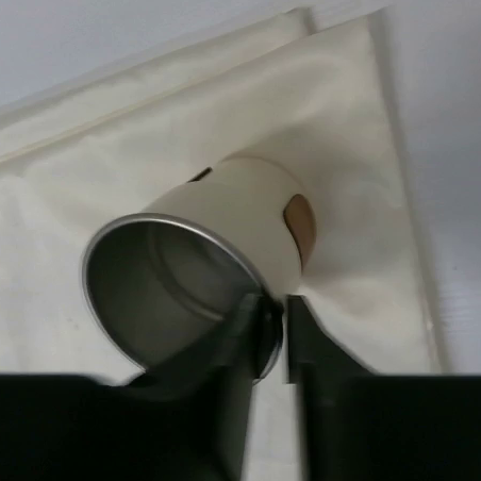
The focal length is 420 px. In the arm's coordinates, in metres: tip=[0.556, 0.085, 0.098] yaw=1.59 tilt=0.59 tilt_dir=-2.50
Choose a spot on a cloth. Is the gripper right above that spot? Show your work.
Cloth: pixel (37, 176)
Going straight down, the gripper lands at: (295, 280)
Error right in the image ≈ -0.183 m
Error up in the image ≈ 0.020 m
Image right, in the arm's axes = (cos(yaw), sin(yaw)) = (cos(1.59), sin(1.59)) = (-0.019, 1.000)
Image up, in the arm's axes = (-sin(yaw), cos(yaw)) = (-1.000, -0.019)
Move = error right * image right + error up * image up = -0.183 * (-0.019, 1.000) + 0.020 * (-1.000, -0.019) = (-0.017, -0.183) m
Goal = tip + move = (0.556, 0.085) + (-0.017, -0.183) = (0.539, -0.098) m
Distance to move = sqrt((-0.017)^2 + (-0.183)^2) = 0.184 m
Lined up (within 0.02 m)? 0.184 >= 0.02, so no
